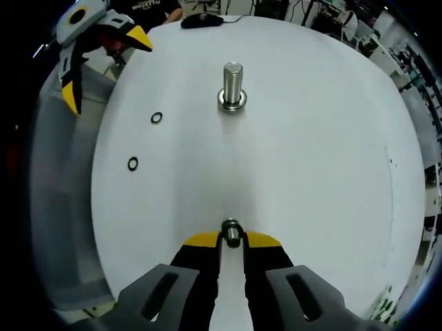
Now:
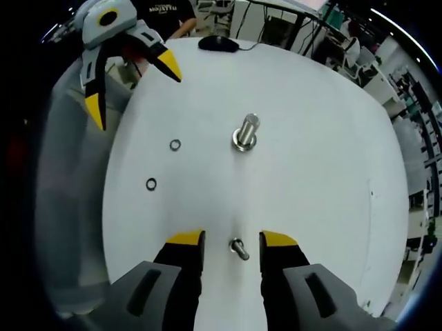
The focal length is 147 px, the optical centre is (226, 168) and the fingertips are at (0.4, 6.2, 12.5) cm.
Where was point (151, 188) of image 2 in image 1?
[133, 168]
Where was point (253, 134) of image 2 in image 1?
[239, 89]
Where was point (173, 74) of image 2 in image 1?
[143, 46]
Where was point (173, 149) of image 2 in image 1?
[155, 122]
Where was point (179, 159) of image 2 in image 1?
[161, 132]
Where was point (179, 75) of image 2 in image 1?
[149, 45]
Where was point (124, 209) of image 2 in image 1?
[109, 196]
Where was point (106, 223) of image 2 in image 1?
[95, 216]
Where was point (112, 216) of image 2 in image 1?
[101, 207]
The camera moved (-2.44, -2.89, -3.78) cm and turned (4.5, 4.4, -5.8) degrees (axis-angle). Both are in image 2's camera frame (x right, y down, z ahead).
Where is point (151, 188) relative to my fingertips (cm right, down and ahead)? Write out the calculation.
Match in image 1: (133, 168)
Lens distortion: too large to triangulate
Estimated depth ≈ 19.1 cm
Right of the camera ≈ -10.8 cm
Down from the camera ≈ 2.9 cm
Offset = (right, down, depth) - fingertips = (-10.8, 2.9, 19.1) - (0.4, 6.2, 12.5) = (-11.2, -3.3, 6.6) cm
Would closing now pinch that exact spot? no
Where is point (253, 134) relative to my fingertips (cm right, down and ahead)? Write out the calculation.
Match in image 1: (239, 89)
Lens distortion: too large to triangulate
Estimated depth ≈ 18.2 cm
Right of the camera ≈ 3.5 cm
Down from the camera ≈ -4.4 cm
Offset = (right, down, depth) - fingertips = (3.5, -4.4, 18.2) - (0.4, 6.2, 12.5) = (3.1, -10.6, 5.7) cm
Would closing now pinch that exact spot? no
